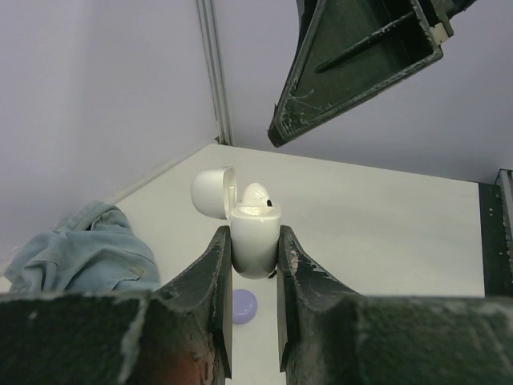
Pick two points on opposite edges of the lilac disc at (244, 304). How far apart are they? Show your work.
True size ≈ 4.3 cm
Edge pixels: (244, 289), (244, 322)
Apparent size = 322 - 289 = 33 px
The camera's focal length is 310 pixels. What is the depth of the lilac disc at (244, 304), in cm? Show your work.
Distance = focal length * true size / apparent size = 310 * 4.3 / 33 = 40.4 cm
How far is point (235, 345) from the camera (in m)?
0.383
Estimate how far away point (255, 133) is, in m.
0.959
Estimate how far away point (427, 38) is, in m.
0.136
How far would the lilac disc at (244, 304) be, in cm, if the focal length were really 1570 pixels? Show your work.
Distance = focal length * true size / apparent size = 1570 * 4.3 / 33 = 204.6 cm
